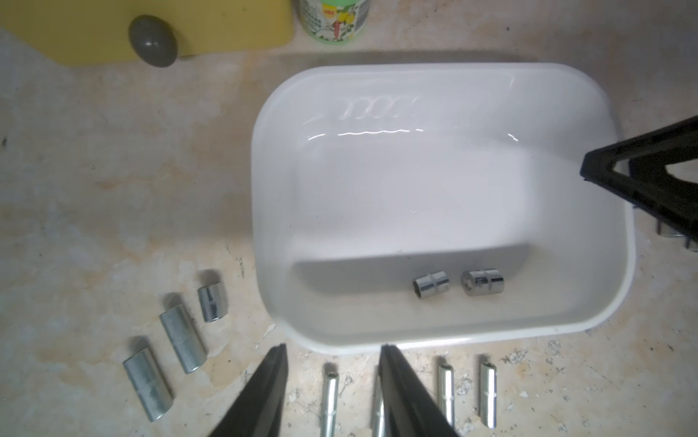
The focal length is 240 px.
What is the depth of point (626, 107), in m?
0.24
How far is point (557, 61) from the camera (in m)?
0.24
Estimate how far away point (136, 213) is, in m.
0.20
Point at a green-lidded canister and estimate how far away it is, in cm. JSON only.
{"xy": [333, 20], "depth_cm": 19.3}
